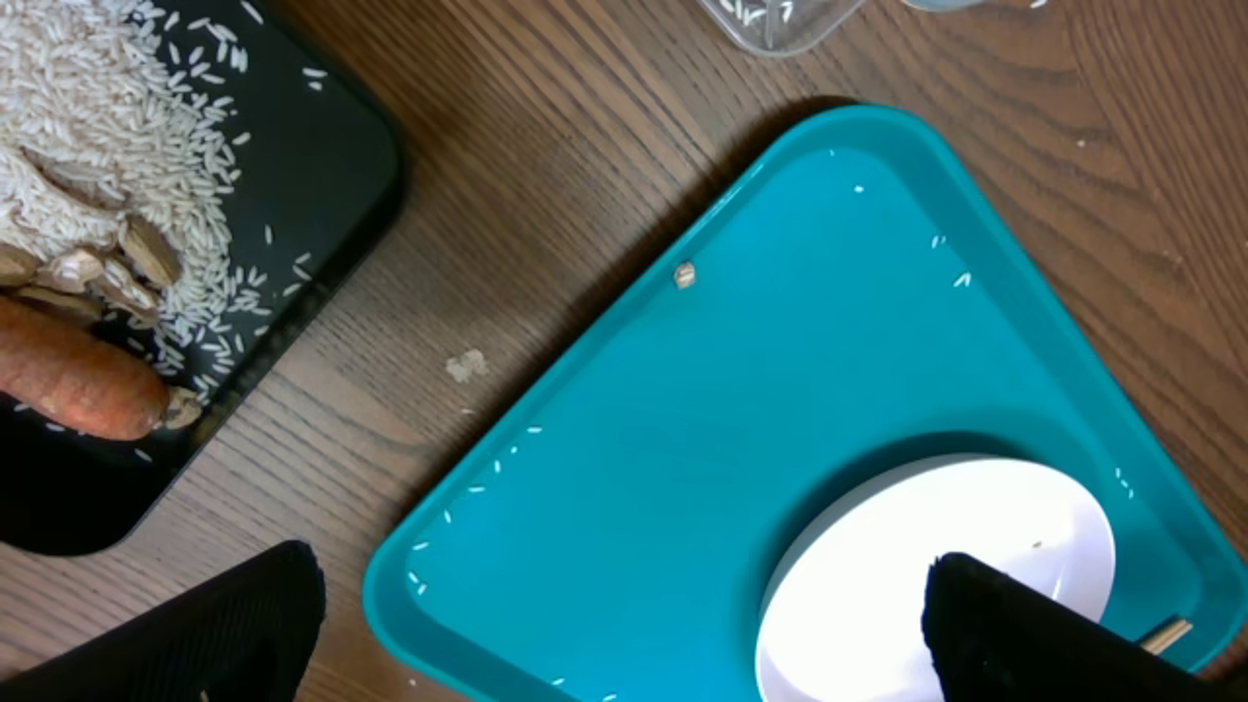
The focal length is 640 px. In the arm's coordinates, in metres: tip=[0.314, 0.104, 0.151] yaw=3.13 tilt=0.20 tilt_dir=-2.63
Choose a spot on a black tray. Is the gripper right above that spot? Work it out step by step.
Black tray: pixel (322, 186)
Spot straight below the gripper: (553, 297)
Error right in the image ≈ -0.077 m
Error up in the image ≈ 0.043 m
Image right, in the arm's axes = (cos(yaw), sin(yaw)) = (cos(3.13), sin(3.13)) = (-1.000, 0.012)
Image up, in the arm's axes = (-sin(yaw), cos(yaw)) = (-0.012, -1.000)
Move = error right · image right + error up · image up = -0.077 · (-1.000, 0.012) + 0.043 · (-0.012, -1.000) = (0.076, -0.044) m
Target = tip + move = (0.314, 0.104) + (0.076, -0.044) = (0.390, 0.060) m
Length of the move = √(0.076² + (-0.044)²) = 0.088 m
Lined up (within 0.02 m)? 0.088 ≥ 0.02, so no
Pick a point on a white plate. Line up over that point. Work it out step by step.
White plate: pixel (1003, 509)
Spot straight below the gripper: (553, 297)
Error right in the image ≈ 0.216 m
Error up in the image ≈ -0.115 m
Image right, in the arm's axes = (cos(yaw), sin(yaw)) = (cos(3.13), sin(3.13)) = (-1.000, 0.012)
Image up, in the arm's axes = (-sin(yaw), cos(yaw)) = (-0.012, -1.000)
Move = error right · image right + error up · image up = 0.216 · (-1.000, 0.012) + (-0.115) · (-0.012, -1.000) = (-0.215, 0.118) m
Target = tip + move = (0.314, 0.104) + (-0.215, 0.118) = (0.099, 0.222) m
Length of the move = √((-0.215)² + 0.118²) = 0.245 m
Lined up to begin with (within 0.02 m)? 0.245 ≥ 0.02, so no
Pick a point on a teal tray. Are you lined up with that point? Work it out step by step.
Teal tray: pixel (868, 344)
Spot straight below the gripper: (553, 297)
Error right in the image ≈ 0.131 m
Error up in the image ≈ -0.024 m
Image right, in the arm's axes = (cos(yaw), sin(yaw)) = (cos(3.13), sin(3.13)) = (-1.000, 0.012)
Image up, in the arm's axes = (-sin(yaw), cos(yaw)) = (-0.012, -1.000)
Move = error right · image right + error up · image up = 0.131 · (-1.000, 0.012) + (-0.024) · (-0.012, -1.000) = (-0.131, 0.026) m
Target = tip + move = (0.314, 0.104) + (-0.131, 0.026) = (0.183, 0.130) m
Length of the move = √((-0.131)² + 0.026²) = 0.134 m
Lined up (within 0.02 m)? 0.134 ≥ 0.02, so no
